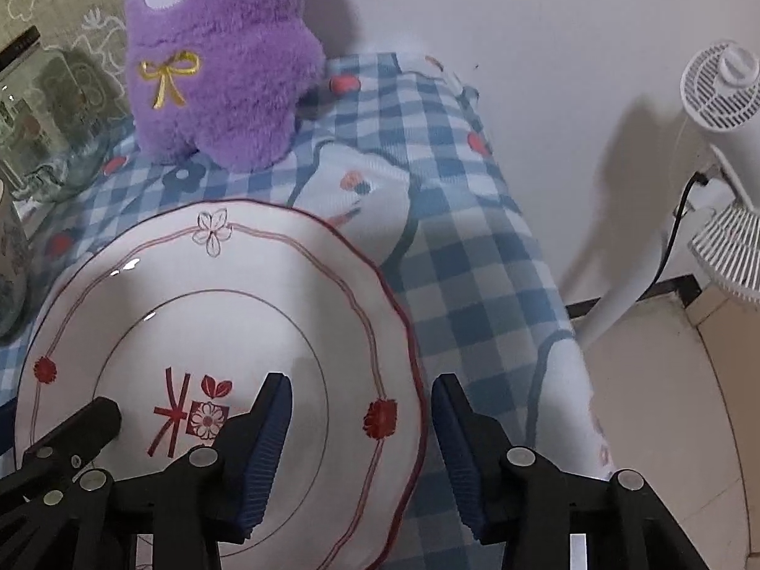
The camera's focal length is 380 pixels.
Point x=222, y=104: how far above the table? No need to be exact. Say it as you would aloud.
four centimetres
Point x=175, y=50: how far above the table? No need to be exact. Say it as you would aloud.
eight centimetres
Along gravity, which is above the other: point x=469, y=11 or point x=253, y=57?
point x=253, y=57
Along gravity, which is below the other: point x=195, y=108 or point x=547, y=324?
point x=547, y=324
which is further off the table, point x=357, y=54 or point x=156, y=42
point x=156, y=42
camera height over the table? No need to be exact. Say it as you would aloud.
fourteen centimetres
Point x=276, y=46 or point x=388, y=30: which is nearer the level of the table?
point x=388, y=30
